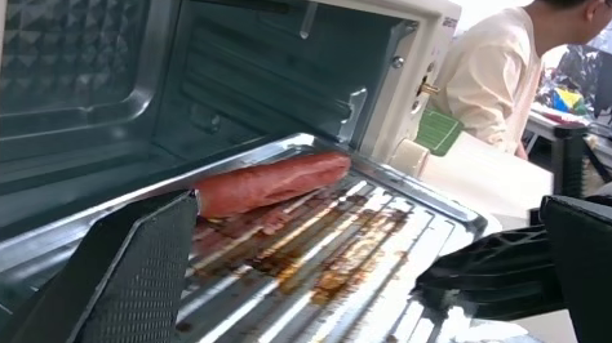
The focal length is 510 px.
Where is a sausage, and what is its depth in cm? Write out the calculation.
Position in the image: (238, 191)
Endpoints: (269, 164), (278, 202)
Size in the image = sqrt((278 - 269)^2 + (202 - 164)^2) = 39 px
True size: about 2.2 cm
Depth = focal length * true size / size in the image = 510 * 2.2 / 39 = 28.8 cm
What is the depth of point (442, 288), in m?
0.234
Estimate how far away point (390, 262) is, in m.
0.276
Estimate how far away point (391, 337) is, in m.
0.221
